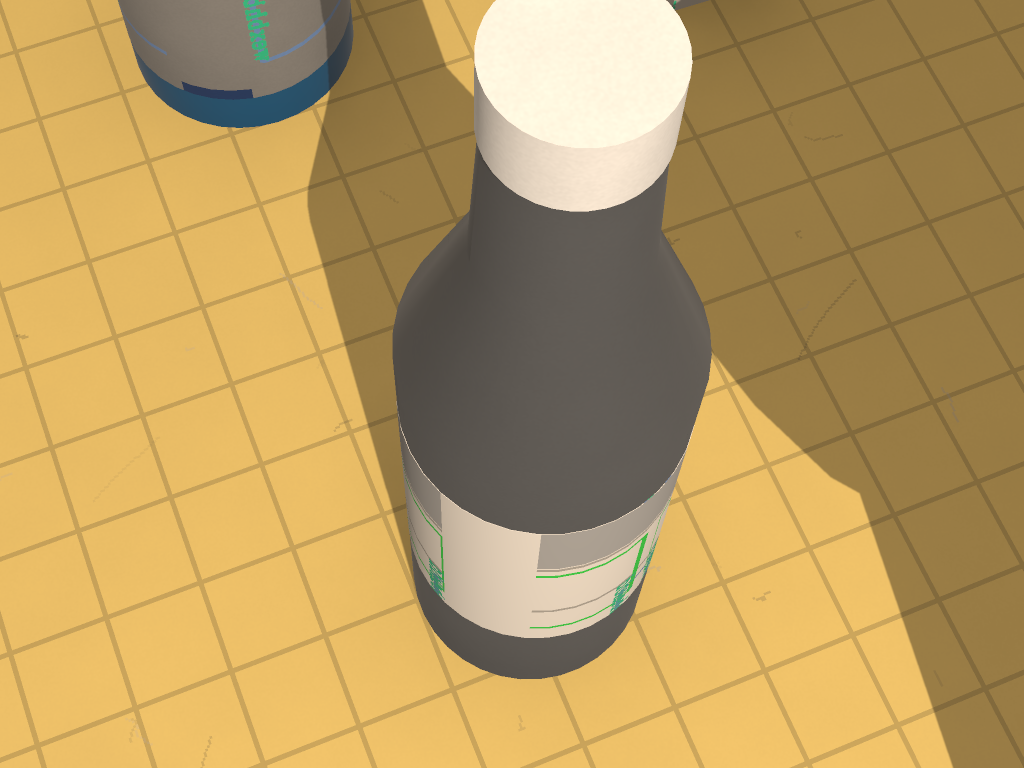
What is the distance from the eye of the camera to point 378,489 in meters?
0.45

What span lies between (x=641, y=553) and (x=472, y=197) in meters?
0.13

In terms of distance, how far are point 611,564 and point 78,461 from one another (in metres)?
0.17

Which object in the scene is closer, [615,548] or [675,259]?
[675,259]

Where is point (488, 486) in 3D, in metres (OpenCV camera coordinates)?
(-0.004, 0.019, 0.309)

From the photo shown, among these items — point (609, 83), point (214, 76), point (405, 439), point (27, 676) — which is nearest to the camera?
point (609, 83)

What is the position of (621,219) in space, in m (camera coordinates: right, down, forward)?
(0.016, -0.024, 0.248)

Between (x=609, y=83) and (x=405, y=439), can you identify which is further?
(x=405, y=439)

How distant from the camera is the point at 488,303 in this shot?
27.8 cm

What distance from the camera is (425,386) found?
0.994 ft

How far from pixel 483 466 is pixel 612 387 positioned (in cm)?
3.1

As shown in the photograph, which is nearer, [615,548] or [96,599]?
[615,548]

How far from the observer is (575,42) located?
23.3cm

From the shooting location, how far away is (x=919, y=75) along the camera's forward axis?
1.669ft

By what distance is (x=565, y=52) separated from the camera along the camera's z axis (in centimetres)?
23.2

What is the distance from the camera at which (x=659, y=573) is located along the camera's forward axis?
0.44m

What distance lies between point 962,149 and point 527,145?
301mm

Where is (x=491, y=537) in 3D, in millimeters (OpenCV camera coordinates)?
(-4, 30, 334)

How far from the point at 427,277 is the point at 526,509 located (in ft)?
0.16

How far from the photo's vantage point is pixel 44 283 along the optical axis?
18.64 inches

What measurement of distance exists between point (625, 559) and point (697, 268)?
5.61 inches

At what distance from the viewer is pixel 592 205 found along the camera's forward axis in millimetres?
240

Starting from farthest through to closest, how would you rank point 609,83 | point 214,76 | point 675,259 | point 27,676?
point 214,76 → point 27,676 → point 675,259 → point 609,83
